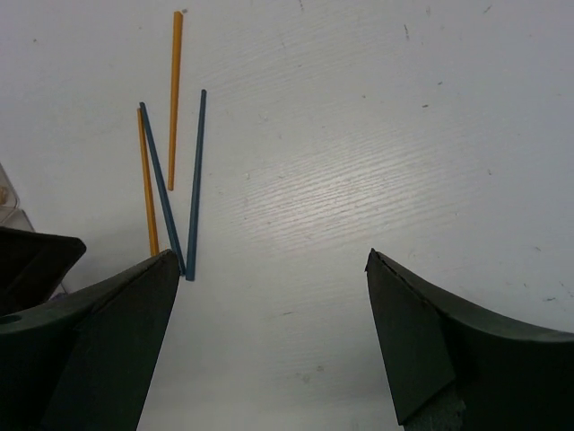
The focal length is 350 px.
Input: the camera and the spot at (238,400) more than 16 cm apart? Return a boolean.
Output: true
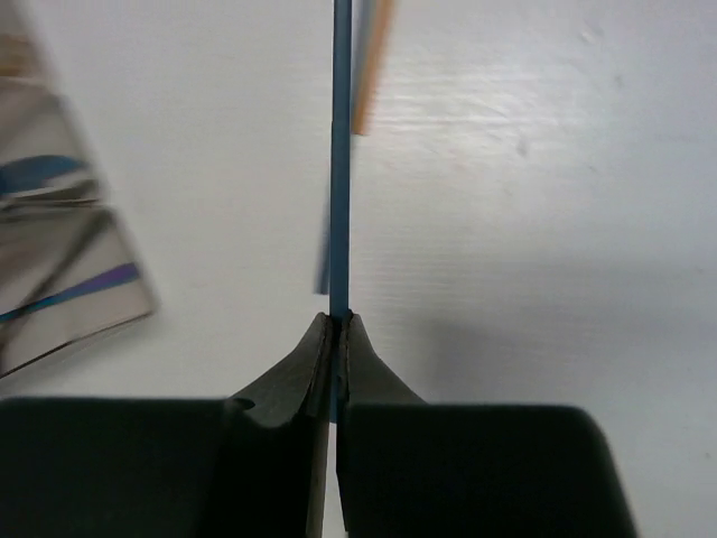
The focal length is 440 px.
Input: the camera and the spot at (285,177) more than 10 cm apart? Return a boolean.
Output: true
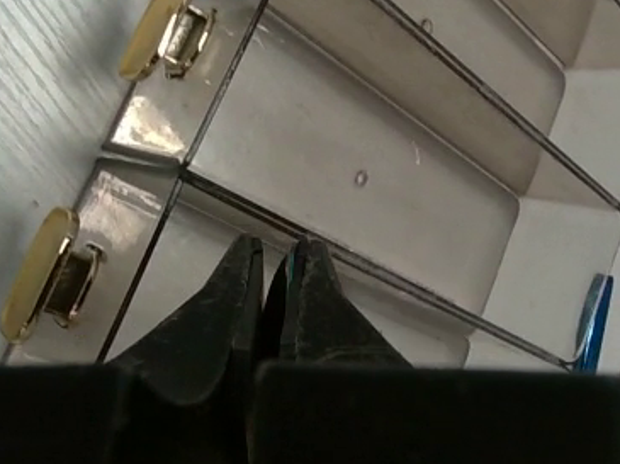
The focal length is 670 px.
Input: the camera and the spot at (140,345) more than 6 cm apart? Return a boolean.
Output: true
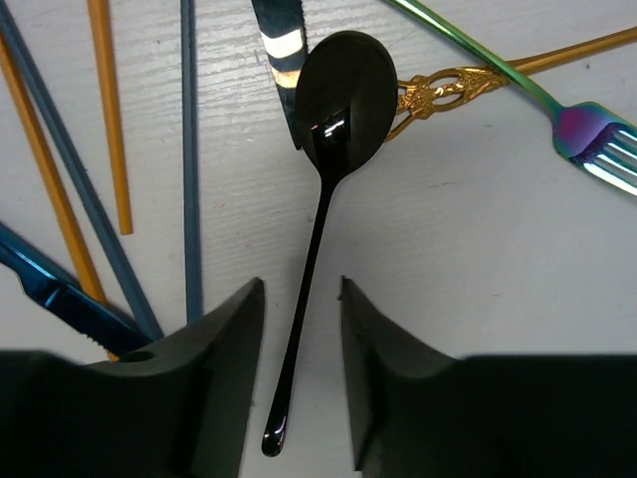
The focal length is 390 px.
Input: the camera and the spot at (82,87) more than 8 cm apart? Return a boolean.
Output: true
